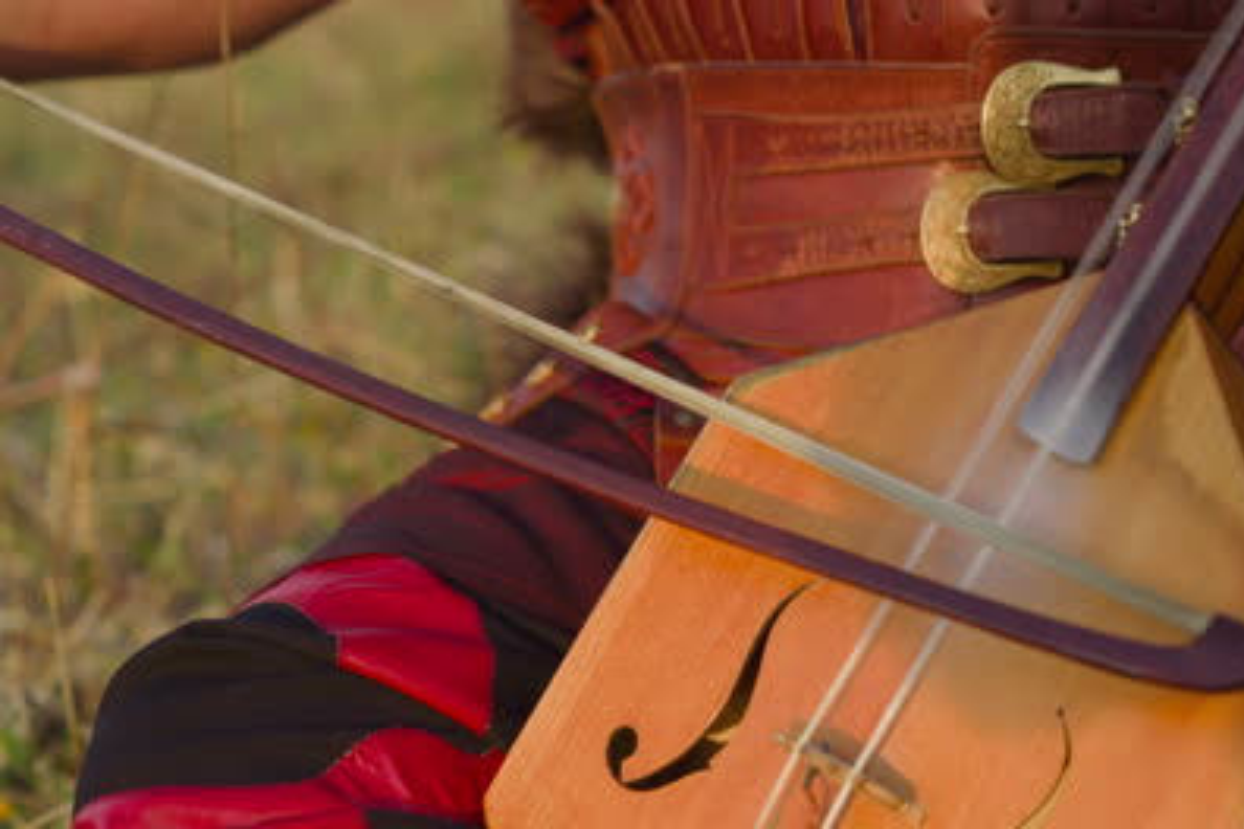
Give me the range from the camera to the f-hole soundhole at column 717, row 723.
A. 2.4ft
B. 1.5ft
C. 1.0ft
D. 3.7ft

D. 3.7ft

Quick one: is the brass buckle at column 1016, row 124 under 0.39ft wide?
A. Yes
B. No

A. Yes

What's the camera depth reading for the brass buckle at column 1016, row 124?
A. 4.2ft
B. 9.2ft

A. 4.2ft

How long would the f-hole soundhole at column 717, row 723 be if I held it up to a ruler?
A. 0.3ft
B. 0.7ft

A. 0.3ft

In the actual world, the brass buckle at column 1016, row 124 is how far from the f-hole soundhole at column 717, row 723?
A. 0.3ft
B. 1.0ft
C. 0.5ft

B. 1.0ft

